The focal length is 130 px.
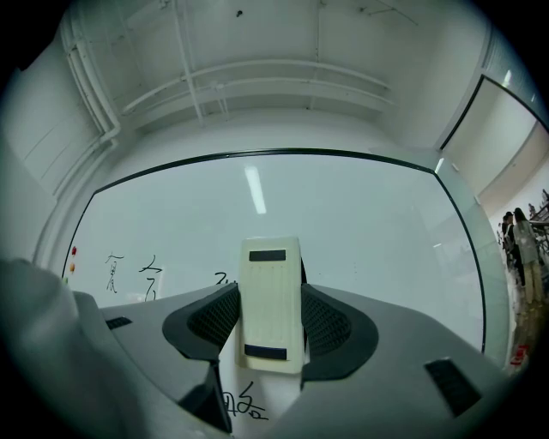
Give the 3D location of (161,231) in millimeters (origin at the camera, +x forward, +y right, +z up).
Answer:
(156, -163, -15)

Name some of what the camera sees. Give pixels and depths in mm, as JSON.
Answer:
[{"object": "cream eraser", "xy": [272, 304], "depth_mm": 96}]

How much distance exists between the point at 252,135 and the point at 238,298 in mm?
1189

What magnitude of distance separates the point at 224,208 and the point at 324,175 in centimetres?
16.2

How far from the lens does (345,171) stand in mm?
199

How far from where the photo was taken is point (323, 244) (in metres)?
0.140

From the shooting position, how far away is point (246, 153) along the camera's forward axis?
23.0 cm

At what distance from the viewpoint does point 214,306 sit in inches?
2.73

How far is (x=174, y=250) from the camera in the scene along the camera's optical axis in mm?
142

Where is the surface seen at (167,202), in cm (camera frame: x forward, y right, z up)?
(18.2, -17.6, 3.0)

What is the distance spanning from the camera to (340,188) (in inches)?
7.10

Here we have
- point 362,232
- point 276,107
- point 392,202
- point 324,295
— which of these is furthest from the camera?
point 276,107

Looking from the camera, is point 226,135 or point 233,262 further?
point 226,135

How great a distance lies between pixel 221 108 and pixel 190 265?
5.375 feet

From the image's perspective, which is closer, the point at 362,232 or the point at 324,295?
the point at 324,295

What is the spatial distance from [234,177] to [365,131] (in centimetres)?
179.9

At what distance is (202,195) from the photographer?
18.4 cm

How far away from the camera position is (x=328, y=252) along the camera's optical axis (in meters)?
0.135
